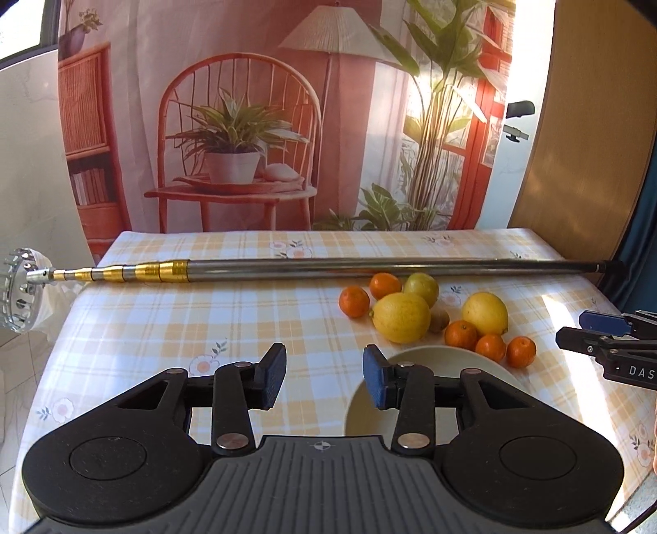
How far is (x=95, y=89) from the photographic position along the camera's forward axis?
507 mm

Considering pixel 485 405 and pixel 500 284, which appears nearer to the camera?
pixel 485 405

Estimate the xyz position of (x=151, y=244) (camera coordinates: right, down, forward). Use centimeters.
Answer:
(-28.4, -5.5, 45.3)

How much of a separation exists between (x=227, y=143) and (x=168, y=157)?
16.4cm

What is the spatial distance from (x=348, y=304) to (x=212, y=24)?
67.5 cm

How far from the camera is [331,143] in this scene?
70.6cm

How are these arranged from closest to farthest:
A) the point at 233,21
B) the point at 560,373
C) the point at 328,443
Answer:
the point at 328,443 → the point at 560,373 → the point at 233,21

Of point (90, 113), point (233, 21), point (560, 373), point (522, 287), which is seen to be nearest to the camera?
point (560, 373)

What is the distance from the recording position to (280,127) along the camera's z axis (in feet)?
2.186

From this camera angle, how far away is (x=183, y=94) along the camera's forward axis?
0.578 metres

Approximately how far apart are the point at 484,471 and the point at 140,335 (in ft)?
1.142

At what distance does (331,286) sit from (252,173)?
46.5cm

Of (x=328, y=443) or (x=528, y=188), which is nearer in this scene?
(x=328, y=443)

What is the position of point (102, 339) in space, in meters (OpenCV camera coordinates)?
(-0.256, 0.072, 0.284)

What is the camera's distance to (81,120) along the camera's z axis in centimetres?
54.5

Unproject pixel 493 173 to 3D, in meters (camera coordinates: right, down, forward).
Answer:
(0.495, -0.304, 0.758)

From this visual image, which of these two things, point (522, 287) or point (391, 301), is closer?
point (391, 301)

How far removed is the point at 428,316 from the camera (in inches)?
12.10

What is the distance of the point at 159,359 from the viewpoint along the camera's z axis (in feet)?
0.915

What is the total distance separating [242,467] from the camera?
5.1 cm

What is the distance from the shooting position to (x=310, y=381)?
0.282 m

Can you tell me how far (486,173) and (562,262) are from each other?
1.305 ft

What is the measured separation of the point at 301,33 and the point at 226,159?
362 millimetres
